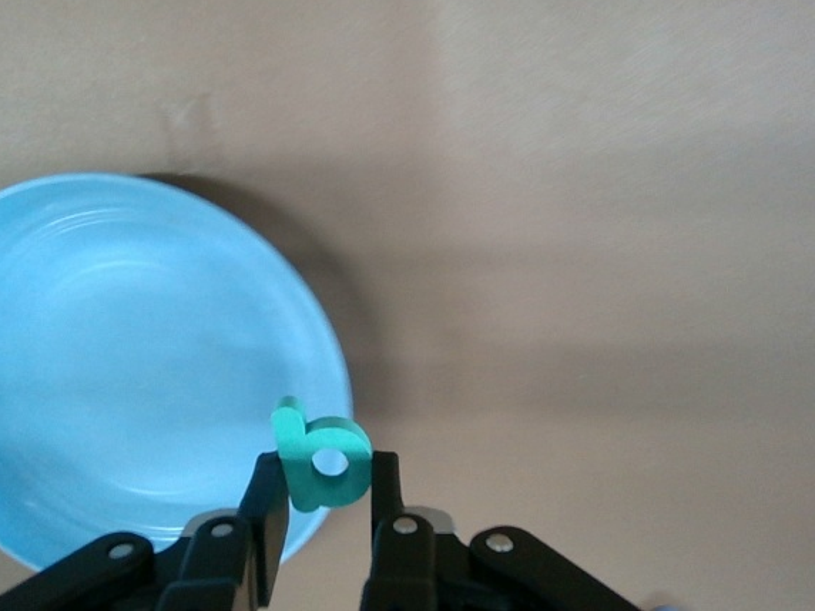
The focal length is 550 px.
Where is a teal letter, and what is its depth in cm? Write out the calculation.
Location: (299, 439)
Endpoints: (280, 458), (369, 441)
Apparent span = √((369 - 280)² + (458 - 441)²) = 91 px
Real span ≈ 2.5 cm
Depth = focal length × real span / apparent span = 550 × 2.5 / 91 = 15.1 cm
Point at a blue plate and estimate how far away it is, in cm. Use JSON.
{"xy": [107, 336], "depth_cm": 24.8}
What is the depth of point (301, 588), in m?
0.279
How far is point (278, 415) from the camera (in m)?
0.151
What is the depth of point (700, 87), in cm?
20.7
